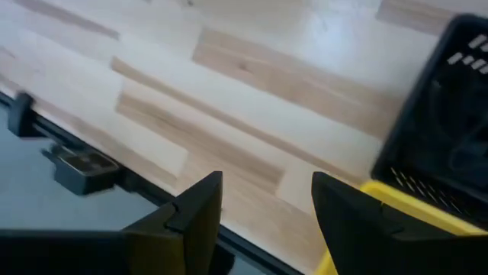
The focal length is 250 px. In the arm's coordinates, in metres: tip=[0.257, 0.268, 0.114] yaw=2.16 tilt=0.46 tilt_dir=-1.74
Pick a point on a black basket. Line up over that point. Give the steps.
Black basket: at (461, 49)
Going straight down, the gripper lands at: (301, 152)
Error right in the image ≈ 0.105 m
Error up in the image ≈ 0.074 m
Image right, in the arm's axes = (cos(yaw), sin(yaw)) = (cos(2.16), sin(2.16)) = (-0.556, 0.831)
Image up, in the arm's axes = (-sin(yaw), cos(yaw)) = (-0.831, -0.556)
Move = error right × image right + error up × image up = 0.105 × (-0.556, 0.831) + 0.074 × (-0.831, -0.556) = (-0.120, 0.046) m
Target = tip + move = (0.257, 0.268) + (-0.120, 0.046) = (0.137, 0.314) m
Distance to move = √((-0.120)² + 0.046²) = 0.129 m
Lined up before moving (within 0.02 m)? 0.129 ≥ 0.02, so no
